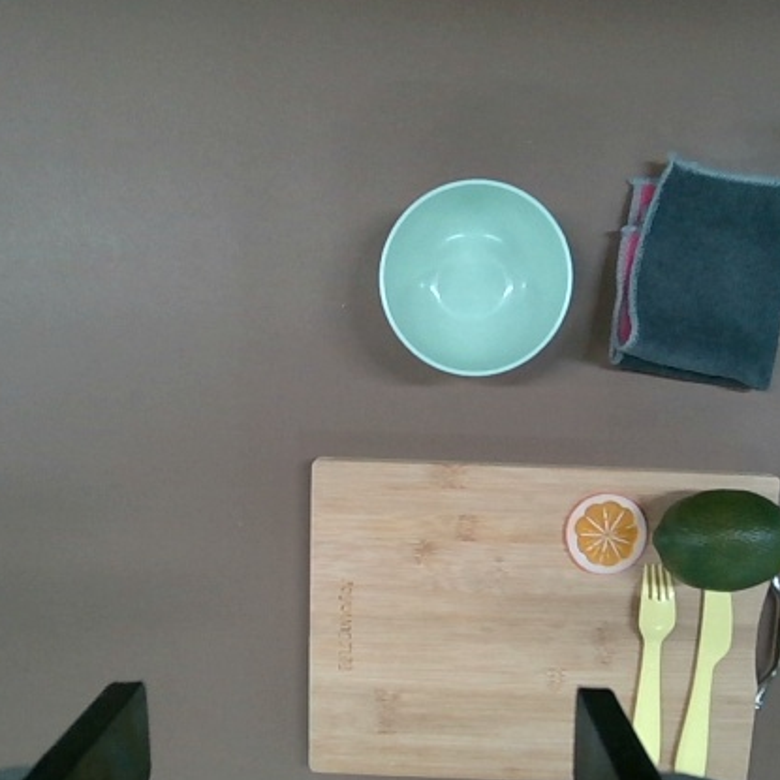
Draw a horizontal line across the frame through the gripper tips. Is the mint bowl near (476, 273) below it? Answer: No
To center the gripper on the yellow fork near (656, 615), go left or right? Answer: Right
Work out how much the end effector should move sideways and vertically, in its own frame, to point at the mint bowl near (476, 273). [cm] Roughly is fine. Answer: 5 centimeters right, then 13 centimeters up
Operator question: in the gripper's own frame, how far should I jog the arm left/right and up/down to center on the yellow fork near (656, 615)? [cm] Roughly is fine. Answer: 18 centimeters right, then 10 centimeters down
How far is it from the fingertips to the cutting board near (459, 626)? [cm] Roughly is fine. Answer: 37 centimeters
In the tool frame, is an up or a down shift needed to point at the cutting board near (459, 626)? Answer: Down
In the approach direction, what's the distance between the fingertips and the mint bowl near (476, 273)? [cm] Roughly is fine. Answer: 34 centimeters
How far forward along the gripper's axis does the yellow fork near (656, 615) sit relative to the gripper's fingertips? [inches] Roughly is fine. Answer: 13 inches
